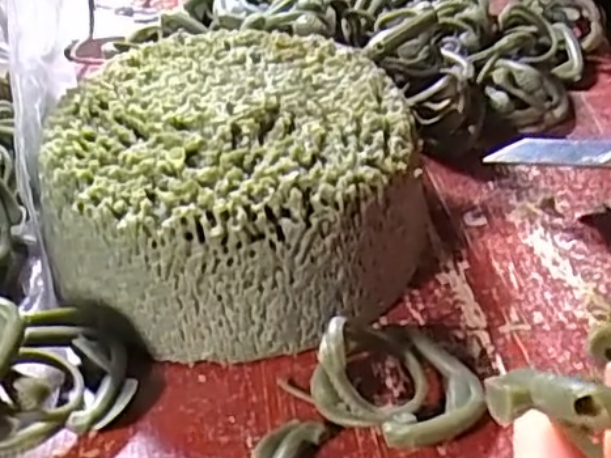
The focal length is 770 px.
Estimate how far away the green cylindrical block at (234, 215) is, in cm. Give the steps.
Edge pixels: (41, 204), (427, 204)
Actual size ≈ 10.9 cm
Size in the image = 427 - 41 = 386 px
Distance = focal length · actual size / size in the image = 770 · 10.9 / 386 = 21.7 cm
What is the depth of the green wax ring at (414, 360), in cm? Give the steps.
Edge pixels: (317, 350), (481, 419)
Actual size ≈ 4.0 cm
Size in the image = √((481 - 317)² + (419 - 350)²) = 178 px
Distance = focal length · actual size / size in the image = 770 · 4.0 / 178 = 17.3 cm
